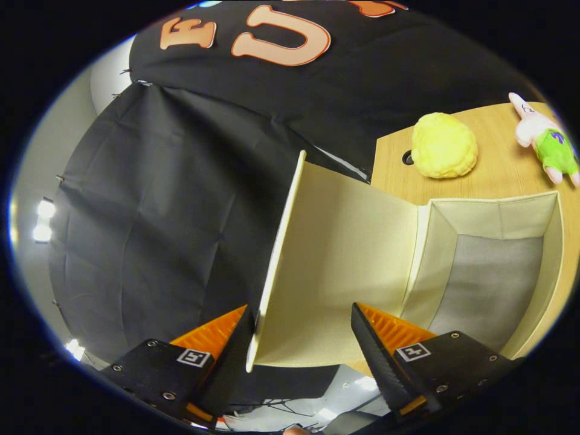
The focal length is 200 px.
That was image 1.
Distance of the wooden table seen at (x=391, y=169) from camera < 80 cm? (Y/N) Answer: Y
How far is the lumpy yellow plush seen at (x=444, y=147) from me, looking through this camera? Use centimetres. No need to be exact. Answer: It's 26 cm away.
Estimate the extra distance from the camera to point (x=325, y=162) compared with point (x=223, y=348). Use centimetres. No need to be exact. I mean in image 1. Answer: My estimate is 79 cm.
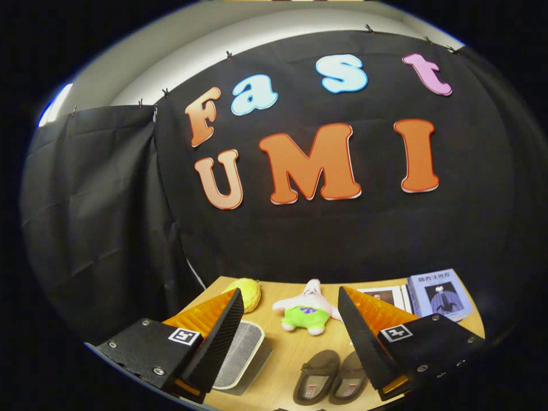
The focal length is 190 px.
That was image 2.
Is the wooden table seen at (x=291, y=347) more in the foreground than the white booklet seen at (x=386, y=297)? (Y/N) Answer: Y
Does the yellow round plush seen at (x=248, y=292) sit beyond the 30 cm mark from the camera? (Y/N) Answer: Y
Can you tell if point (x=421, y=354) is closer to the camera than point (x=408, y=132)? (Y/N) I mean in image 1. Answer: Y
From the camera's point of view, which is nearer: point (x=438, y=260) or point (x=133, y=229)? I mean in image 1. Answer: The closer one is point (x=438, y=260).
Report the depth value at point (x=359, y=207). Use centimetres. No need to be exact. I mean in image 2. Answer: Looks like 66 cm.
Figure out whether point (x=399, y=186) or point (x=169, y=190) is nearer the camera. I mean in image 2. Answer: That's point (x=399, y=186).
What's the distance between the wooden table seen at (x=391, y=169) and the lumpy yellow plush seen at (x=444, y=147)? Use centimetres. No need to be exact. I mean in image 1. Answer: Around 25 cm.
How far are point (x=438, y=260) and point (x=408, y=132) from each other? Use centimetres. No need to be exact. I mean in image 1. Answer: approx 49 cm
